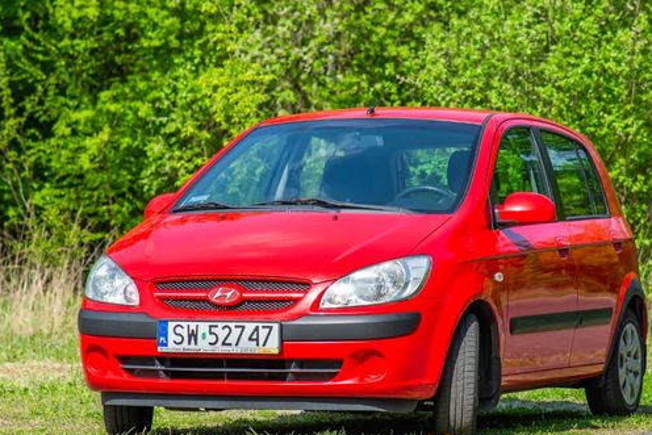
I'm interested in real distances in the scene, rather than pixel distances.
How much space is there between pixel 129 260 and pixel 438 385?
168cm

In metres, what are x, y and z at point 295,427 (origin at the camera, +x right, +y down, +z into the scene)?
(-0.17, 1.17, 11.06)

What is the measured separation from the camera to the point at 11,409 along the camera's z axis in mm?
11998

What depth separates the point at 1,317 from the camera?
730 inches

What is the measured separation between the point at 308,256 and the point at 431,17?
2549cm

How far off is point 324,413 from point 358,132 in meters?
1.96

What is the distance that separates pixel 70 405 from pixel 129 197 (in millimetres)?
23463

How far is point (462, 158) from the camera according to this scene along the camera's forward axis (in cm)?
1072

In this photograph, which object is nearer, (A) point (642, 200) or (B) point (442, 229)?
(B) point (442, 229)

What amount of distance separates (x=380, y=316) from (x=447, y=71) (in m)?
15.7

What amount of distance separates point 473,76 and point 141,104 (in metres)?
11.4

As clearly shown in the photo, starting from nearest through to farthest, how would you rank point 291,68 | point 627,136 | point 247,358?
point 247,358 → point 627,136 → point 291,68

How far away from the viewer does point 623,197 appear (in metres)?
23.2

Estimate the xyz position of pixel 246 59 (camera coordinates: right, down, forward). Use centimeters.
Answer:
(-125, -248, 3122)

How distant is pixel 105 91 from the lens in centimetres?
3485

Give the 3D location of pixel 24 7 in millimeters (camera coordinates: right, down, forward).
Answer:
(-5409, -3771, 35616)

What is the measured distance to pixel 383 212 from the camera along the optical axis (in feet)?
33.4

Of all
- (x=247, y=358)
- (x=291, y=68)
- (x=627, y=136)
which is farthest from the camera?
(x=291, y=68)

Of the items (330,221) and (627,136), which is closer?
(330,221)

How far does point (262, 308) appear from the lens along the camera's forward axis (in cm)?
959

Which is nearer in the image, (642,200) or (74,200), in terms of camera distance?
(642,200)

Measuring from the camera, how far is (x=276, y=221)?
33.2 ft

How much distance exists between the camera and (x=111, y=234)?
31.9m
